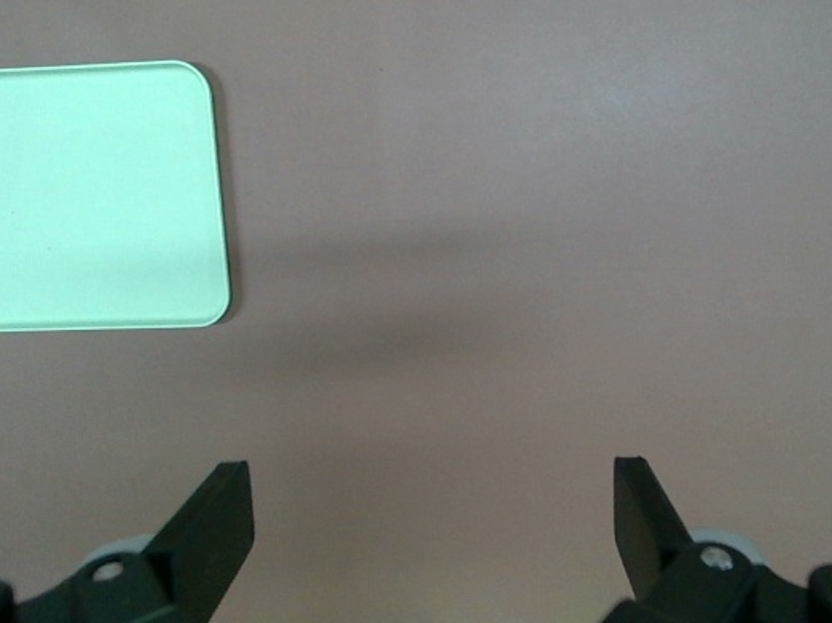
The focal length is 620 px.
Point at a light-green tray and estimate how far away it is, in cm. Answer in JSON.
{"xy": [93, 204], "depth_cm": 62.3}
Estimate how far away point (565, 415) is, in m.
0.631
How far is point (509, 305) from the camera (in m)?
0.618
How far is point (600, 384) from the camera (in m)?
0.624
